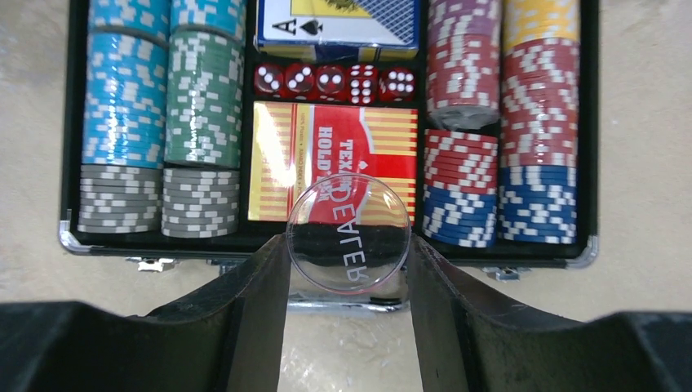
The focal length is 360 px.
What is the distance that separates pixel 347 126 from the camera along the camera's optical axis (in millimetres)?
195

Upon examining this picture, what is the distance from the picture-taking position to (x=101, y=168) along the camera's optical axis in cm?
17.9

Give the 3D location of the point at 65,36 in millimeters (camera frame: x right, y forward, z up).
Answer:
(-186, 227, 107)

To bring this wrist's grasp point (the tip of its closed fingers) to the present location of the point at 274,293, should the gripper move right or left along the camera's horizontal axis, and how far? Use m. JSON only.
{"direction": "left", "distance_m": 0.020}

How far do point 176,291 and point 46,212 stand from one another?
98 mm

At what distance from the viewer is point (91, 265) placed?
224 mm

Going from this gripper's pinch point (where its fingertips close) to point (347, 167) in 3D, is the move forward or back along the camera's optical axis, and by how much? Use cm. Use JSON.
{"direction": "forward", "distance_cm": 4.5}

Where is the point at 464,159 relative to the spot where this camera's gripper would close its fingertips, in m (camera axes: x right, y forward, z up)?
(0.060, 0.035, 0.047)

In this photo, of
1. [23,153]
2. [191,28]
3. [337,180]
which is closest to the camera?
[337,180]

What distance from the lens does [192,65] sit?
0.591 ft

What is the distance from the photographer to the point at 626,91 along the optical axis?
0.234 meters

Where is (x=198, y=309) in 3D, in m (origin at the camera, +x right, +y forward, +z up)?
(-0.032, 0.073, -0.022)

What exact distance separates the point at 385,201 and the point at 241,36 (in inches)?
5.22

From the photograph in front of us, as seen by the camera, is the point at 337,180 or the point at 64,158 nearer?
the point at 337,180

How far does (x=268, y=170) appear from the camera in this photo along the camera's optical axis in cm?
19.3

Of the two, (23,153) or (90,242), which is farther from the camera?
(23,153)

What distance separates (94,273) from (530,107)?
0.919 feet

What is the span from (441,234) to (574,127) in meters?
0.091

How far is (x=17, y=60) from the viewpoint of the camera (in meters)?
0.226

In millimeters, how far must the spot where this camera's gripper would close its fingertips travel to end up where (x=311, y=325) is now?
98

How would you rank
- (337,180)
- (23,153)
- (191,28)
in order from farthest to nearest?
(23,153) → (191,28) → (337,180)

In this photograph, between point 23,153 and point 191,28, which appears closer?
point 191,28

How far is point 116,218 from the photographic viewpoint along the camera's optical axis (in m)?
0.180

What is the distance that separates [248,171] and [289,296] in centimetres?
8.0

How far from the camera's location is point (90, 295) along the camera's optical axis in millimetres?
224

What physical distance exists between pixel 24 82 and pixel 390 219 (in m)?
0.258

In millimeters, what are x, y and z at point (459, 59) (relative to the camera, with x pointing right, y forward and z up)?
(56, 184, 74)
